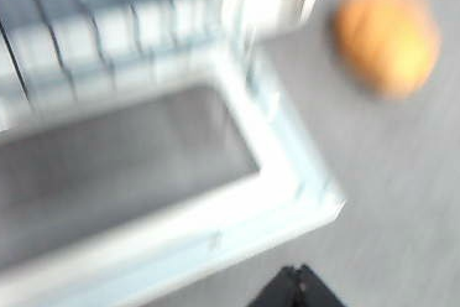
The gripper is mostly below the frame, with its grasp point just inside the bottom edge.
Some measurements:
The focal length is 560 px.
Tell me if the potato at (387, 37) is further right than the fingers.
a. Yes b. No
a. Yes
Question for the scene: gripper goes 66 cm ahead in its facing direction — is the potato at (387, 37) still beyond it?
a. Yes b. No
b. No
